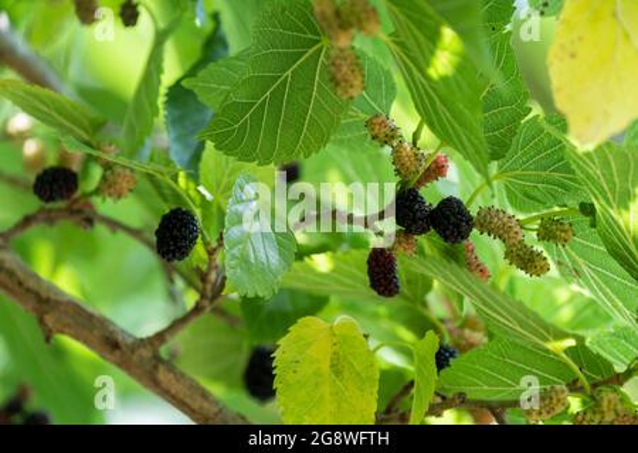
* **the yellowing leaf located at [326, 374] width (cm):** 4
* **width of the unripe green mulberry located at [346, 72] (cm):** 1
